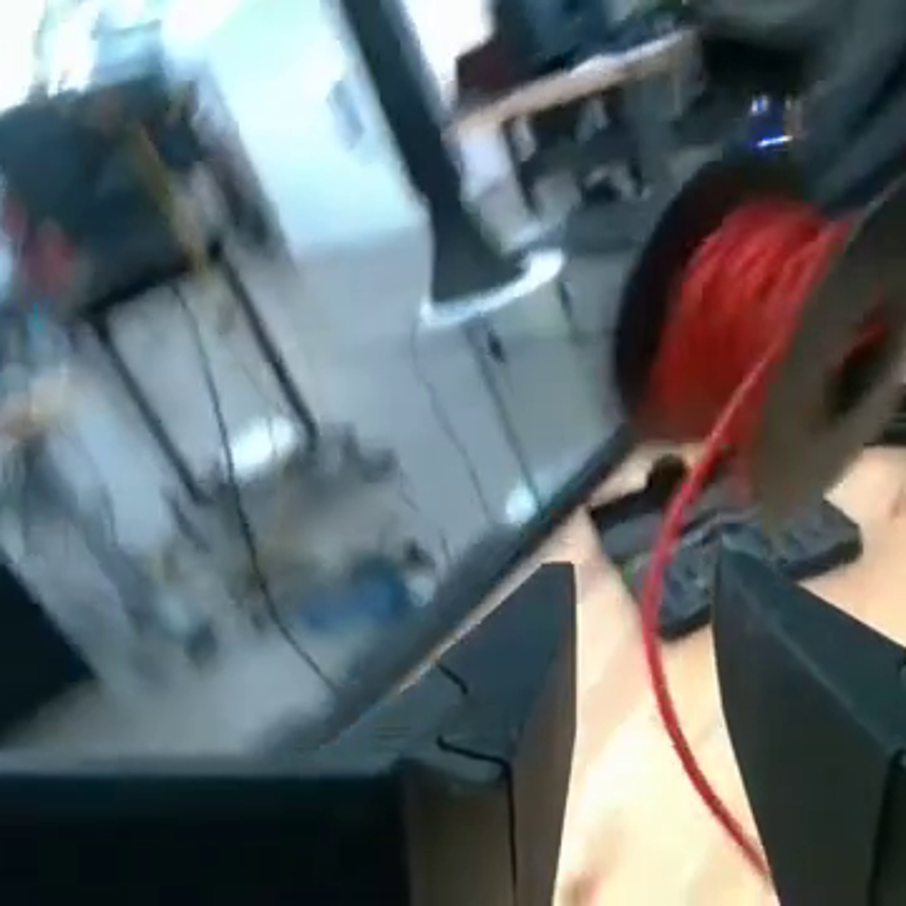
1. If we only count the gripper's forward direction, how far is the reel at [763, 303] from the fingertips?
56 mm
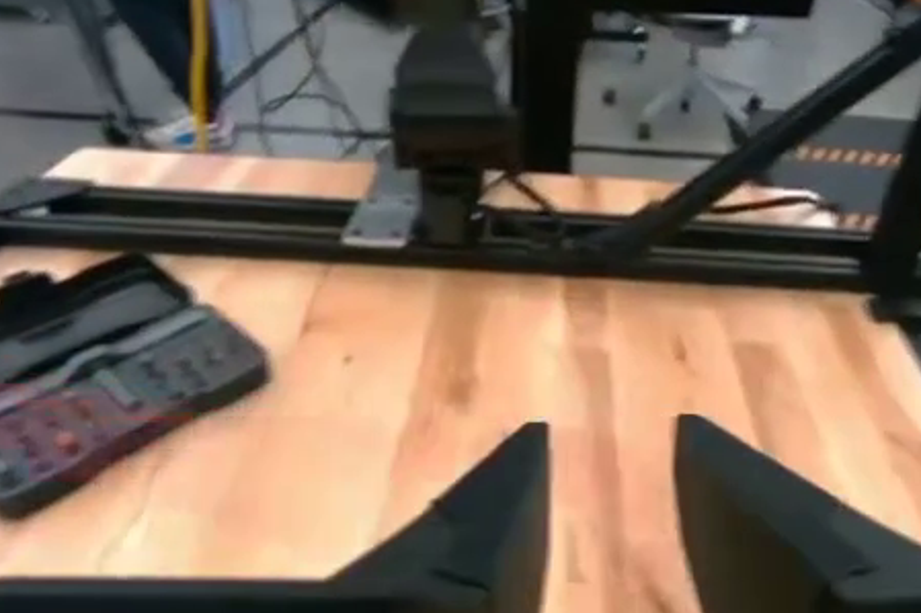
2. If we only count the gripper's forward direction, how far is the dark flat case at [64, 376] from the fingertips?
263 mm
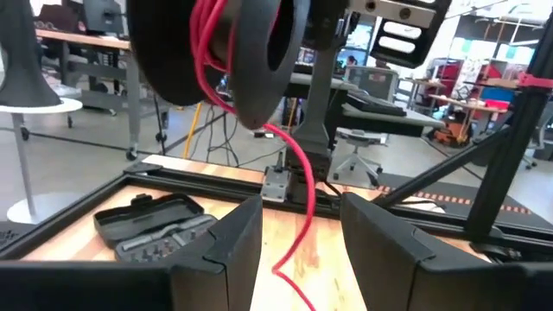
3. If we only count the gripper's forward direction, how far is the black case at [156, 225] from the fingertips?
285 mm
